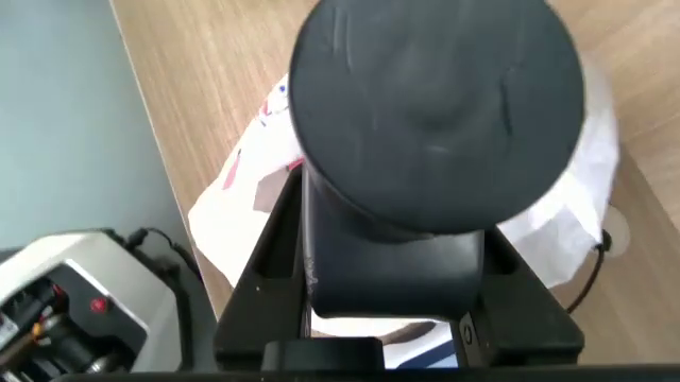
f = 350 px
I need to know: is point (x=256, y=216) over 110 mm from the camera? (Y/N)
Y
